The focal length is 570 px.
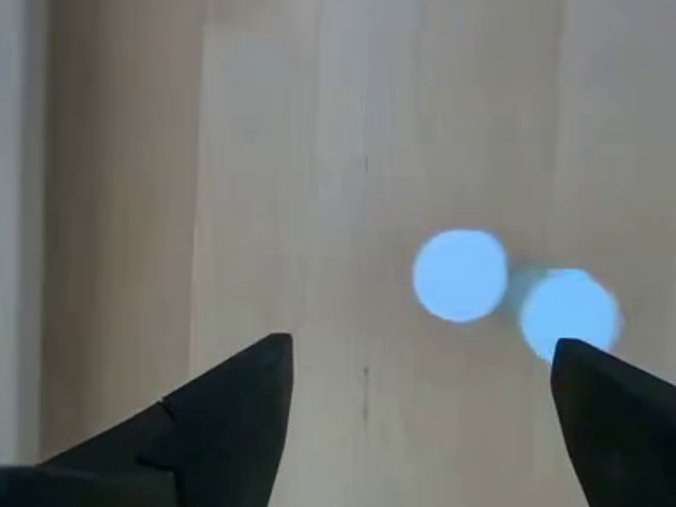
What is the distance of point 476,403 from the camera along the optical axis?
0.724 ft

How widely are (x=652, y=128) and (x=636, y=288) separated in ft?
0.201

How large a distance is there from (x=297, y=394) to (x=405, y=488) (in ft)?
0.192

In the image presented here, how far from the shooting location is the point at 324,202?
22.6 centimetres

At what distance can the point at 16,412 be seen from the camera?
0.660 feet

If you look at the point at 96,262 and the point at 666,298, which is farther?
the point at 96,262

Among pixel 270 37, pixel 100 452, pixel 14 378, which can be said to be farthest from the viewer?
pixel 270 37

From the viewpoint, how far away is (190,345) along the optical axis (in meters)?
0.237

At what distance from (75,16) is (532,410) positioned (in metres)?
0.243

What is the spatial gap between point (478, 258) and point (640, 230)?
0.092m

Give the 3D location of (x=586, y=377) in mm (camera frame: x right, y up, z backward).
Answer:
(40, -20, -89)

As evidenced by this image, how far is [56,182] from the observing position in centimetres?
24.2

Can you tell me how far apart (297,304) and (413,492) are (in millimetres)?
91

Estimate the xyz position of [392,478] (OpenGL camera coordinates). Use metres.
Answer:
(0.023, -0.092, -0.227)

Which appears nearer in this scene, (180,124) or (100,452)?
(100,452)

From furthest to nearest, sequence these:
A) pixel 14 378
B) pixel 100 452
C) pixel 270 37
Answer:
pixel 270 37 → pixel 14 378 → pixel 100 452

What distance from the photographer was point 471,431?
222mm

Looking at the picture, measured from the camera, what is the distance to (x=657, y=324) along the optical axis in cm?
20.9

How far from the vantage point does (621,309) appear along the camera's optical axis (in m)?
0.211

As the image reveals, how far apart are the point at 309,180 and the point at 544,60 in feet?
0.333

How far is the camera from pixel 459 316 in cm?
15.8

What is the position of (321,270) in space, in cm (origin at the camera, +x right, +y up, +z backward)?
(-0.6, -0.7, -22.7)

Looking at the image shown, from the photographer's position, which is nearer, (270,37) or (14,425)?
(14,425)
